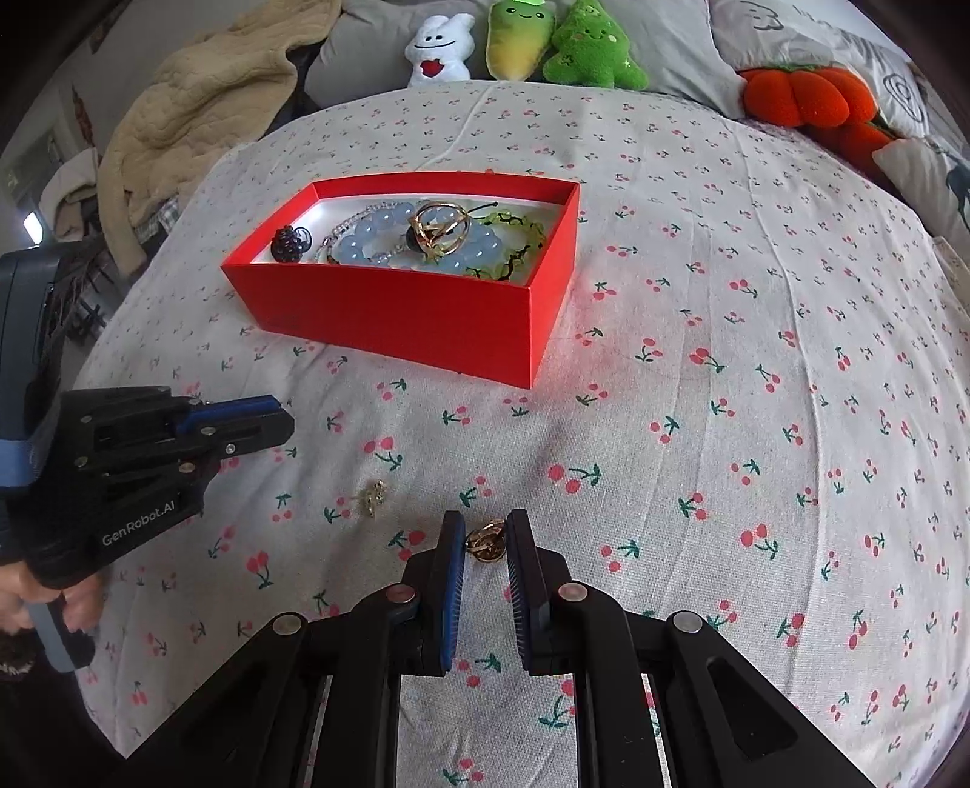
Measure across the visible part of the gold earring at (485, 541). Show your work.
Actual size: about 1.3 cm
Edges: (485, 524), (486, 562)
Size in pixels = sqrt((486 - 485)^2 + (562 - 524)^2) = 38 px
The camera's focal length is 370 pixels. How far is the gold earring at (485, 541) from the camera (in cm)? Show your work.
Distance = focal length * actual size / size in pixels = 370 * 1.3 / 38 = 12.7 cm
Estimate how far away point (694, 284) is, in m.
0.18
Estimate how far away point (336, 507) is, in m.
0.14
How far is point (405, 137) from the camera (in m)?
0.32
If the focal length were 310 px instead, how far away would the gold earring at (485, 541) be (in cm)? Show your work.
Distance = focal length * actual size / size in pixels = 310 * 1.3 / 38 = 10.6 cm
